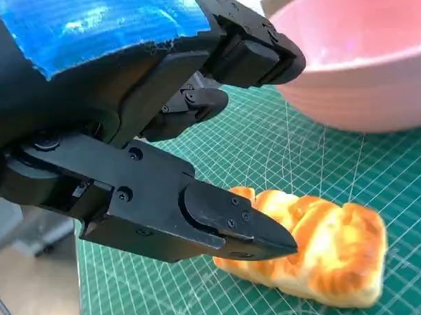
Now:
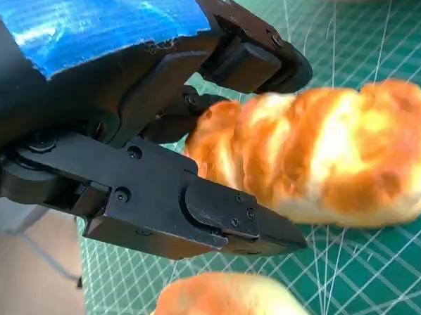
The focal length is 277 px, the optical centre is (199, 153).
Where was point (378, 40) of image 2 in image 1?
[355, 159]
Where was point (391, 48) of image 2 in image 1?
[364, 168]
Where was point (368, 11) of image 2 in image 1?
[349, 135]
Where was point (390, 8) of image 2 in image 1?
[364, 137]
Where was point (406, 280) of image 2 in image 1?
out of view
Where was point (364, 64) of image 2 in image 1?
[345, 176]
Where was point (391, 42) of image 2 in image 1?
[364, 163]
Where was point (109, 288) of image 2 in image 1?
out of view
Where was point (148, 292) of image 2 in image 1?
out of view
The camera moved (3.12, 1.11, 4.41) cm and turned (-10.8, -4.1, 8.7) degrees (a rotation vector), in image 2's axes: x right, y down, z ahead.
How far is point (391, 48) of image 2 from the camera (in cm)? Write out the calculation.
Match in image 1: (364, 168)
Lens distortion: small
Corrected for the turn = (364, 168) rotated by (10.8, 4.1, -8.7) degrees = (391, 87)
Shift in y = 87 - 48 = 39 px
Pixels from centre = 87 - 153 = -66 px
Depth = (focal length * move down - pixels from centre * move ahead) / shift = (277 * 1.11 - (-66) * 4.41) / 39 = (307.47 - (-291.06)) / 39 = 598.53 / 39 = 15.3 cm
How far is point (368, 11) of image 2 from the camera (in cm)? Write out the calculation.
Match in image 1: (349, 135)
Lens distortion: small
Corrected for the turn = (349, 135) rotated by (10.8, 4.1, -8.7) degrees = (373, 53)
Shift in y = 53 - 11 = 42 px
Pixels from centre = 53 - 153 = -100 px
Depth = (focal length * move down - pixels from centre * move ahead) / shift = (277 * 1.11 - (-100) * 4.41) / 42 = (307.47 - (-441)) / 42 = 748.47 / 42 = 17.8 cm
